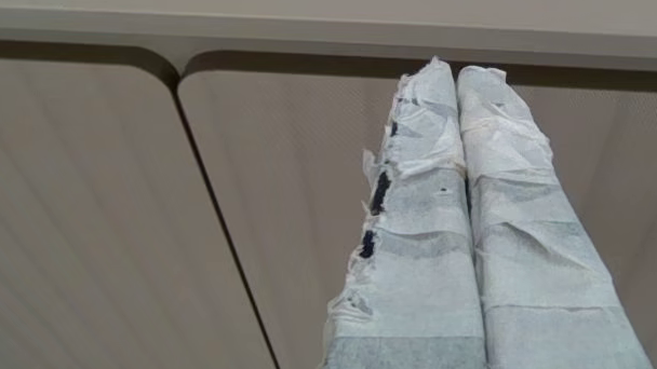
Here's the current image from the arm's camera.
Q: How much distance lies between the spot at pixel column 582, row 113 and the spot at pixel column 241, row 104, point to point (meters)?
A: 0.180
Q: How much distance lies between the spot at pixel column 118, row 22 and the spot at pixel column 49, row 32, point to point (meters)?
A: 0.039
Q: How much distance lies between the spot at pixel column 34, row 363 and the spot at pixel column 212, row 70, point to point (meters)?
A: 0.543
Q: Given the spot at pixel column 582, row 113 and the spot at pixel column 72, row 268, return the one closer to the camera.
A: spot at pixel column 582, row 113
